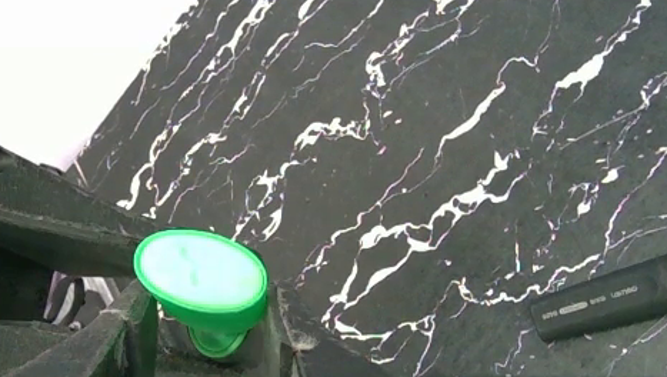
**Question:** Where along the depth axis is the spot at pixel column 419, row 13, counting from the camera in centimetres?
**Answer:** about 47.6 centimeters

**Question:** ok so the spot at pixel column 0, row 303 and the spot at pixel column 376, row 199, which one is further away from the camera in this shot
**Answer:** the spot at pixel column 376, row 199

**Question:** How far is the spot at pixel column 377, row 153 beyond the spot at pixel column 112, row 254 as seen from the camera in centimetres?
**Answer:** about 28.7 centimeters

**Question:** Estimate how far from the lens the spot at pixel column 622, row 149 is. Measure in centimetres.
**Answer:** about 37.0 centimeters

**Question:** Is the gap between the camera and the spot at pixel column 479, row 62 smaller than 30 centimeters?
**Answer:** no

